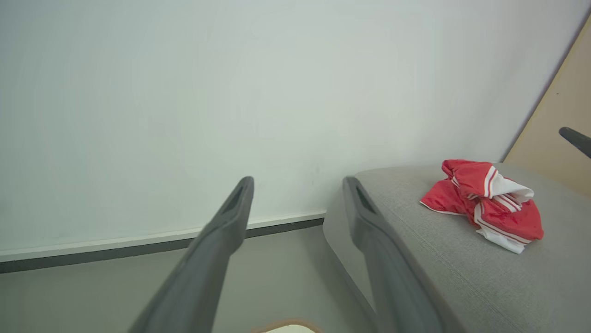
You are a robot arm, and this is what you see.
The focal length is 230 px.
Prompt: Estimate how far from the lens the spot at pixel (504, 297) is. Tell me briefly.
Response: Estimated at 0.347m.

Prompt: How far away from the viewer does the spot at pixel (176, 19) sit? Tell me briefly.
Response: Maybe 0.416m.

Prompt: Please compute the straight-line distance between the spot at pixel (278, 264) and the spot at pixel (176, 19). Tell me briefly.
Response: 0.676m

Prompt: Relative to the spot at pixel (78, 237), how far back does the spot at pixel (367, 133) sit? Tell me briefly.
Response: That's about 0.222m.

Prompt: I need to know: is the spot at pixel (278, 264) nearer the camera than the spot at pixel (320, 43) is? Answer yes or no.
Response: no

Prompt: what depth is the spot at pixel (72, 61) at
Tell me briefly.
Response: Roughly 0.382m from the viewpoint.

